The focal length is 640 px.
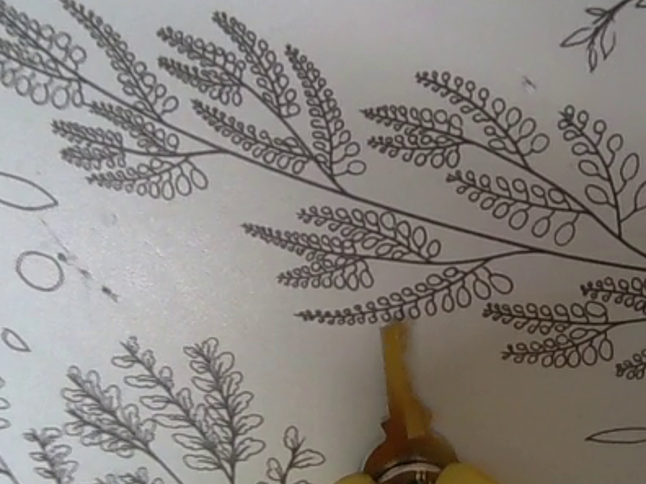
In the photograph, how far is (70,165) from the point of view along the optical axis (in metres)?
0.09

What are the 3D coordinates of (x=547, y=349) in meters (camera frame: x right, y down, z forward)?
(0.031, 0.015, 0.084)

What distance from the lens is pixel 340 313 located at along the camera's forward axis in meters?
0.09

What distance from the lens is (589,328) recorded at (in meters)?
0.08

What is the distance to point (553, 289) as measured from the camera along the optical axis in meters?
0.08

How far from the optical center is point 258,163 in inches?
3.28

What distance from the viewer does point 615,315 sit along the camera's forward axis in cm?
8.1

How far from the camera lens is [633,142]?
0.08 meters

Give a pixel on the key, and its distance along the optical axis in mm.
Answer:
[395, 372], 87 mm

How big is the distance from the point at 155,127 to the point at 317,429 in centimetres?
4.7

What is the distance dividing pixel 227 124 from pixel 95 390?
0.04 m

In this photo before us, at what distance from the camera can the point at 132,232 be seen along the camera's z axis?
88mm

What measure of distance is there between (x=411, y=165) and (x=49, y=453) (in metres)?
0.07

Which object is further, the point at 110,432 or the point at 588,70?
the point at 110,432

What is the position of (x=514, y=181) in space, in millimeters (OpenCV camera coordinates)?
(24, -8, 79)

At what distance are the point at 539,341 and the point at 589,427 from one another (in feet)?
0.05
